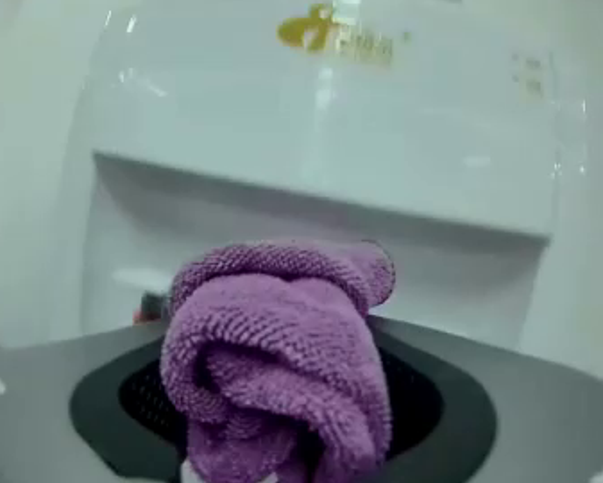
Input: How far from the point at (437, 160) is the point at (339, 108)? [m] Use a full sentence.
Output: The segment joining the point at (339, 108) and the point at (437, 160) has a length of 0.047 meters.
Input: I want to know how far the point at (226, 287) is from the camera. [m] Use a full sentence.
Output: From the look of it, the point at (226, 287) is 0.072 meters from the camera.
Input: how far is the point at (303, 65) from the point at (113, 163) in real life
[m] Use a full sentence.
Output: The real-world distance between the point at (113, 163) and the point at (303, 65) is approximately 0.112 meters.
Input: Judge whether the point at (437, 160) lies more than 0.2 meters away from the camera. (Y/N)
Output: N
